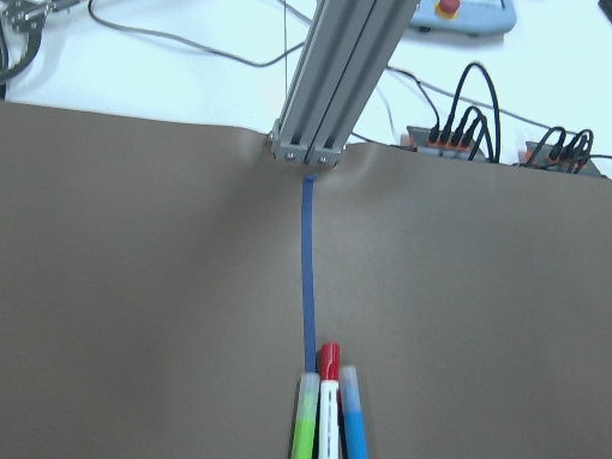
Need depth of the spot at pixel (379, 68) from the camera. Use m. Approximately 0.439 m.
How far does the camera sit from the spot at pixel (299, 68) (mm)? Approximately 456 mm.
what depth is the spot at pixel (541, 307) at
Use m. Approximately 0.542 m.
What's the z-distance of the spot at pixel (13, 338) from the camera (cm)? Approximately 40.8 cm.
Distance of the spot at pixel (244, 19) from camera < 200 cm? Yep.
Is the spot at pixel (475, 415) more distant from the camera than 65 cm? Nope.
